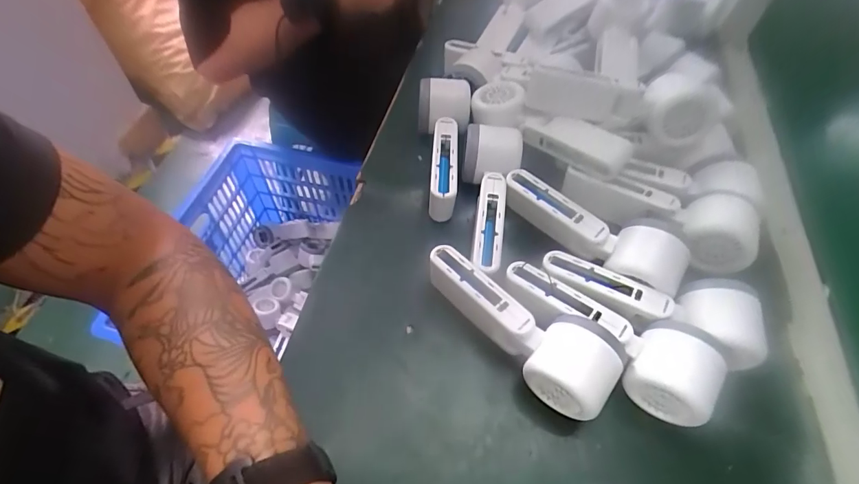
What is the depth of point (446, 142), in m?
0.42
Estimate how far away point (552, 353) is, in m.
0.32
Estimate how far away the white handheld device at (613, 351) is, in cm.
33.5
